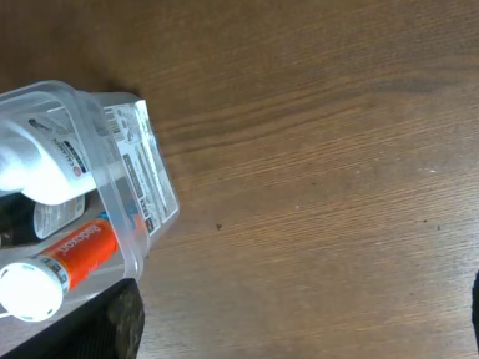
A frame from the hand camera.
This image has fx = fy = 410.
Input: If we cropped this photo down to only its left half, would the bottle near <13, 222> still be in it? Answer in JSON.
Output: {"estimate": "yes"}
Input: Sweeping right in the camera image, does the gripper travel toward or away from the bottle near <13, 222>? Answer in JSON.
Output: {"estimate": "away from"}
